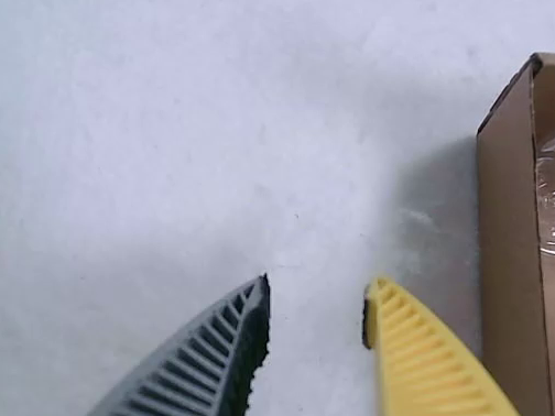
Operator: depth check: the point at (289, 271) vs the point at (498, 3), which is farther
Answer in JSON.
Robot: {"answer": "point at (498, 3)"}
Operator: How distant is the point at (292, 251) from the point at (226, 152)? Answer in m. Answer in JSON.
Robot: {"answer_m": 0.05}
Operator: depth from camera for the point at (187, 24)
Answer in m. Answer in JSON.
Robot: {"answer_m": 0.22}
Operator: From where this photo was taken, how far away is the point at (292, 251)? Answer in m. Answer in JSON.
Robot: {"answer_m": 0.19}
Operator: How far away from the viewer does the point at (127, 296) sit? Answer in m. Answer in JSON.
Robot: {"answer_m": 0.18}
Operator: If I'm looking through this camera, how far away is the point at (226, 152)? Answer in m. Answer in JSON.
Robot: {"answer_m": 0.20}
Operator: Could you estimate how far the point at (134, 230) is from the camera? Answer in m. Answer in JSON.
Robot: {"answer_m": 0.19}
